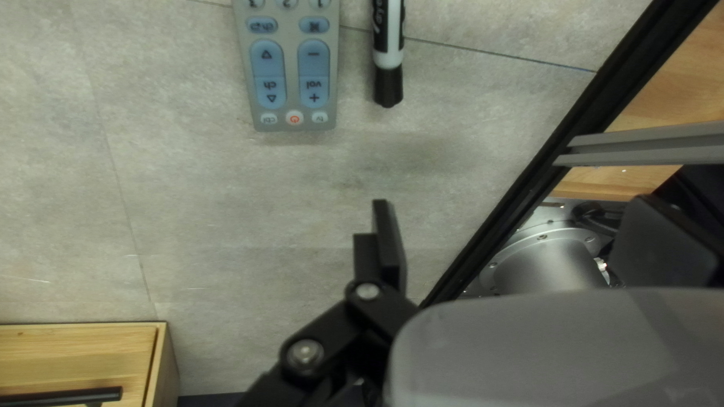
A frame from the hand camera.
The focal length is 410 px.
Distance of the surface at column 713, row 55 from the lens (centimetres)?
25.7 centimetres
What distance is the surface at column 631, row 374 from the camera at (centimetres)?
6.6 centimetres
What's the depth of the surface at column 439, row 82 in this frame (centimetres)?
24.6 centimetres
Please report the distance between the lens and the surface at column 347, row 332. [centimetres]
10.1 centimetres
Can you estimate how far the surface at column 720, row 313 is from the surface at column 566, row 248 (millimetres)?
341 millimetres
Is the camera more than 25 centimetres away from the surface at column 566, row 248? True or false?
true
